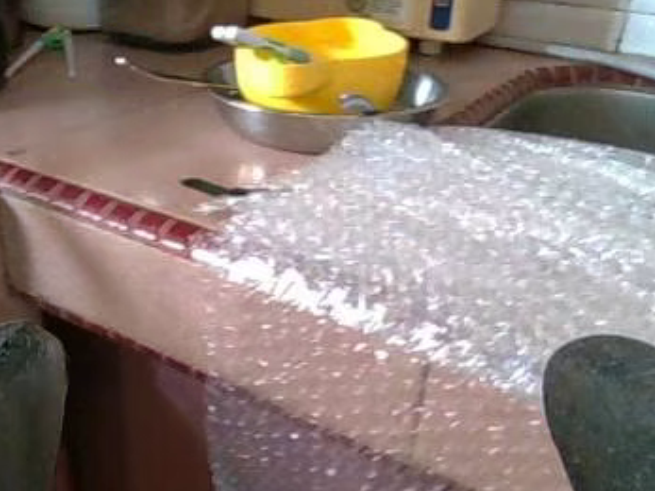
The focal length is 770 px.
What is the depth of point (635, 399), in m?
0.080
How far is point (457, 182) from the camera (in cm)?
36.0
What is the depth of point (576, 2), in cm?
70.3
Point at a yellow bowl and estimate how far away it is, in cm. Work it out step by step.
Pixel: (374, 59)
Endpoints: (235, 65), (404, 65)
Span in pixels = 404 − 235 = 169 px
Real span ≈ 10.2 cm
Distance = focal length × real span / span in pixels = 770 × 10.2 / 169 = 46.5 cm
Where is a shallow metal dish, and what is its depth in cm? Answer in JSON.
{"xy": [306, 135], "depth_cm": 44.1}
